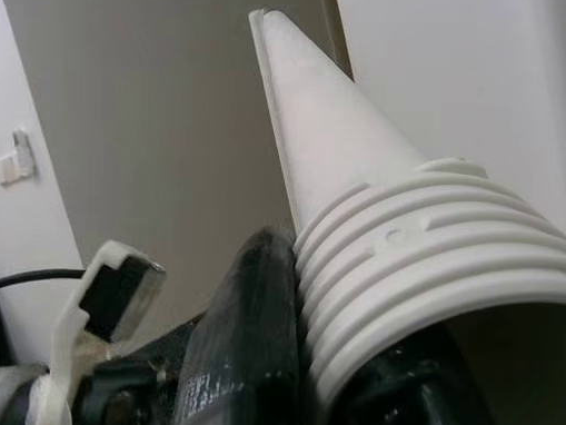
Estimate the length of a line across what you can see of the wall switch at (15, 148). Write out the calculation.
True size ~ 11.1 cm
Opposite edges: (14, 131), (18, 180)
Size in the image = sqrt((18 - 14)**2 + (180 - 131)**2) = 49 px
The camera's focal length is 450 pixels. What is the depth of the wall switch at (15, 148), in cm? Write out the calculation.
Distance from the camera = focal length * true size / size in the image = 450 * 11.1 / 49 = 101.9 cm
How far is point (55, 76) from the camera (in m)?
0.901
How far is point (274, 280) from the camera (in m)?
0.066
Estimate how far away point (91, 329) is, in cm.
18.3
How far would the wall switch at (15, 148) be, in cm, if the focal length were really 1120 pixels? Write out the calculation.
Distance from the camera = focal length * true size / size in the image = 1120 * 11.1 / 49 = 253.7 cm
